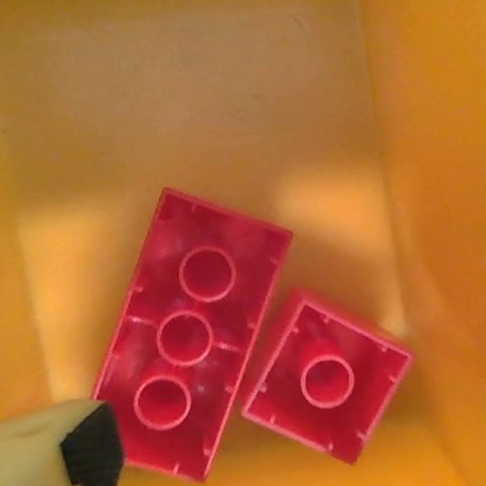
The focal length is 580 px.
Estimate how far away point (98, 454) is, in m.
0.086
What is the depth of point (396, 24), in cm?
13.6
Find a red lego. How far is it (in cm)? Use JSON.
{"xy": [211, 262], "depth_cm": 13.6}
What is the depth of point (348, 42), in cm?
15.7
